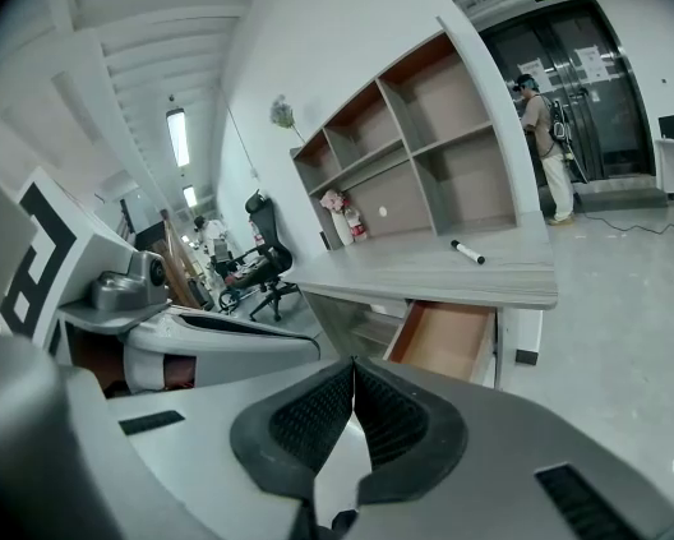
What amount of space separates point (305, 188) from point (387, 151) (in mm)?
502

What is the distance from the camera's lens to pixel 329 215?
1028 mm

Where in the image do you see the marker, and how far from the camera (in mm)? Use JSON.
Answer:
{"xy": [469, 252], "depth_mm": 360}

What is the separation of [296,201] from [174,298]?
6.855ft

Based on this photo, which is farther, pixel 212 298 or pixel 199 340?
pixel 212 298

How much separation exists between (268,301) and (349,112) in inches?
66.81

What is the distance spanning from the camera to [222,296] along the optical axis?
2923 mm

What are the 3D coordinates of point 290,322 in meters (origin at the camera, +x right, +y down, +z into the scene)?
(-0.389, 0.435, 1.565)

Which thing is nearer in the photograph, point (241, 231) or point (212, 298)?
point (241, 231)

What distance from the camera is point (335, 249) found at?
1069mm

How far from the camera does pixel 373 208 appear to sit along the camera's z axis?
2.900ft

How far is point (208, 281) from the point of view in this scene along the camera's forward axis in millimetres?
3718

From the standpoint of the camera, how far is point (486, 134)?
39.2cm

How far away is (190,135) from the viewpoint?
7.004 ft

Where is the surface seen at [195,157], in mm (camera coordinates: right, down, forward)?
(-2531, -1947, 2717)

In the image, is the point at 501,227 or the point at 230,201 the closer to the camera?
the point at 501,227

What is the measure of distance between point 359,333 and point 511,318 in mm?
764

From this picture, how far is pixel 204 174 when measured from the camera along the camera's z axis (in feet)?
11.058
